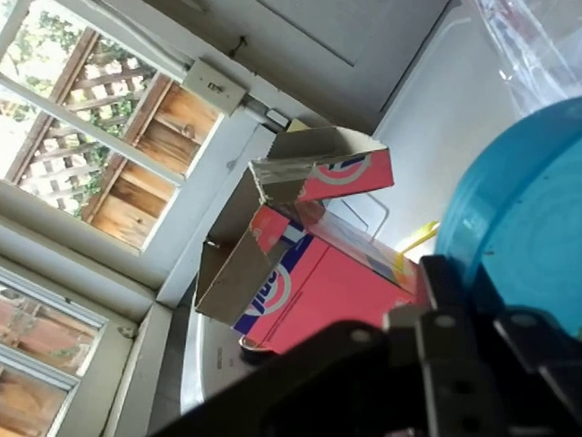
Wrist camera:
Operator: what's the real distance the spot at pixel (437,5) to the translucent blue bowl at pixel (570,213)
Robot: 114.1 cm.
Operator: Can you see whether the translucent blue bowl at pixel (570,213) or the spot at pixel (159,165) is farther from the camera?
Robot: The spot at pixel (159,165).
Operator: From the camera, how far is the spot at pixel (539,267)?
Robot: 18.8 cm.
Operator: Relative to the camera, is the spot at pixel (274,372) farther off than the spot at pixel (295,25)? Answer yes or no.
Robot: No.
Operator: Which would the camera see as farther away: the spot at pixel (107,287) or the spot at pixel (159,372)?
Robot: The spot at pixel (107,287).
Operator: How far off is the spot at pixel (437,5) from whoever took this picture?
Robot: 121.7 cm.
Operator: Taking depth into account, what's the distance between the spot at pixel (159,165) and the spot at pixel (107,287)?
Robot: 26.1 cm.
